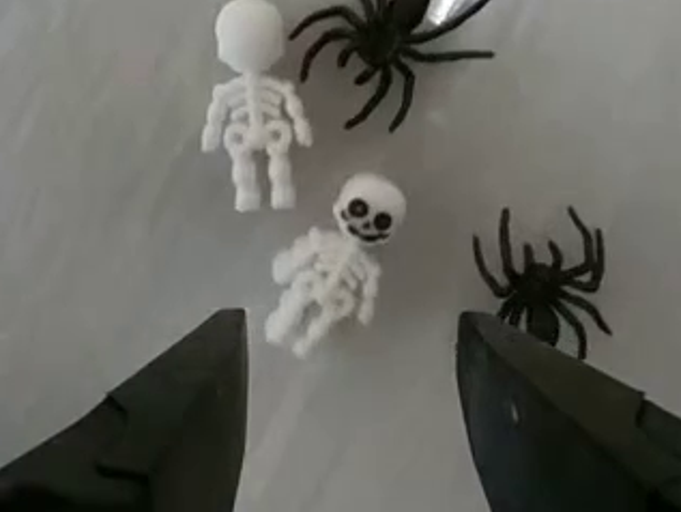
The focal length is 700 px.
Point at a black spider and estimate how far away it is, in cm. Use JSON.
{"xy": [379, 37], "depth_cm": 11.9}
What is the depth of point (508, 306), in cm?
12.9
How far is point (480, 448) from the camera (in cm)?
9.6
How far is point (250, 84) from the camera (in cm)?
11.4
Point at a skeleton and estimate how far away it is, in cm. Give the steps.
Location: (254, 119)
Endpoints: (211, 104), (301, 104)
Apparent size = 301 - 211 = 90 px
True size ≈ 1.5 cm
Depth = focal length · true size / apparent size = 700 · 1.5 / 90 = 11.7 cm
